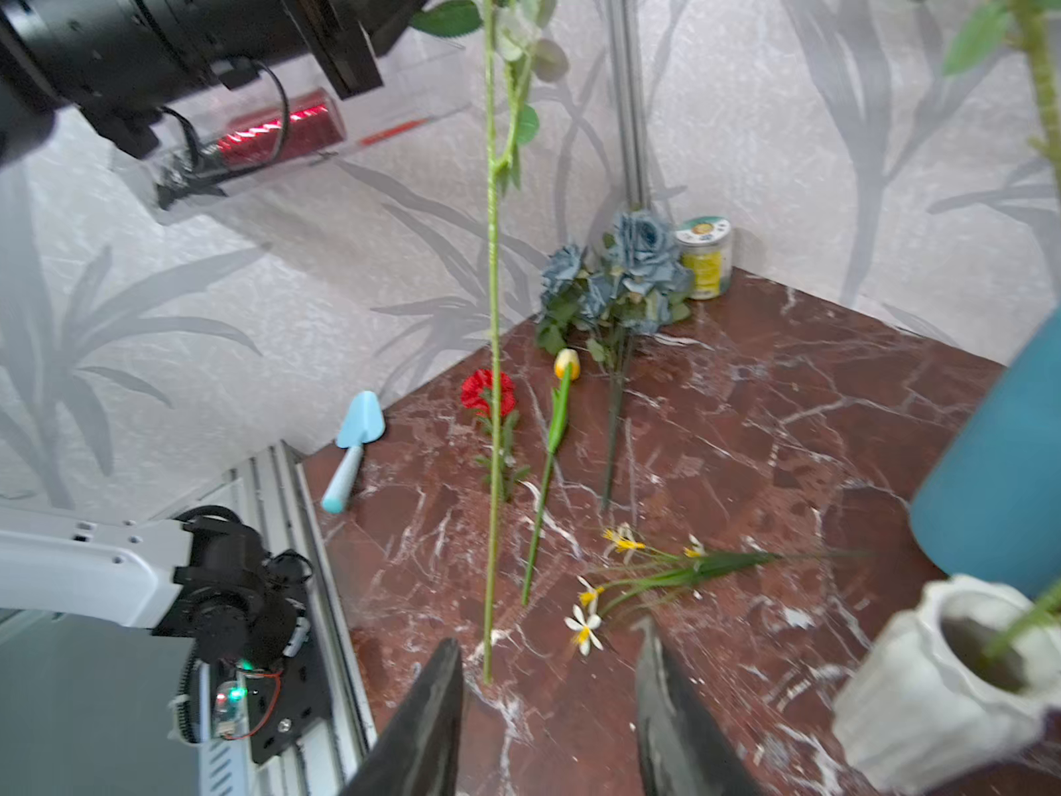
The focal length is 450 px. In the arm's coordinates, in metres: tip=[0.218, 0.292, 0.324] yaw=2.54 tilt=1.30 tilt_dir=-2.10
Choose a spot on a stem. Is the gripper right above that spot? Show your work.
Stem: at (1032, 28)
Where the gripper would land: below the image
Error right in the image ~ 0.236 m
Error up in the image ~ 0.227 m
Image right, in the arm's axes = (cos(yaw), sin(yaw)) = (cos(2.54), sin(2.54)) = (-0.824, 0.566)
Image up, in the arm's axes = (-sin(yaw), cos(yaw)) = (-0.566, -0.824)
Move = error right * image right + error up * image up = 0.236 * (-0.824, 0.566) + 0.227 * (-0.566, -0.824) = (-0.323, -0.053) m
Target = tip + move = (0.218, 0.292) + (-0.323, -0.053) = (-0.105, 0.239) m
Length of the move = sqrt((-0.323)**2 + (-0.053)**2) = 0.327 m
Lined up (within 0.02 m)? 0.327 >= 0.02, so no
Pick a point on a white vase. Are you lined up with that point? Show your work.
White vase: at (926, 722)
Where the gripper would land: below the image
Error right in the image ~ 0.135 m
Error up in the image ~ 0.024 m
Image right, in the arm's axes = (cos(yaw), sin(yaw)) = (cos(2.54), sin(2.54)) = (-0.824, 0.566)
Image up, in the arm's axes = (-sin(yaw), cos(yaw)) = (-0.566, -0.824)
Move = error right * image right + error up * image up = 0.135 * (-0.824, 0.566) + 0.024 * (-0.566, -0.824) = (-0.125, 0.057) m
Target = tip + move = (0.218, 0.292) + (-0.125, 0.057) = (0.093, 0.349) m
Length of the move = sqrt((-0.125)**2 + 0.057**2) = 0.137 m
Lined up (within 0.02 m)? 0.137 >= 0.02, so no
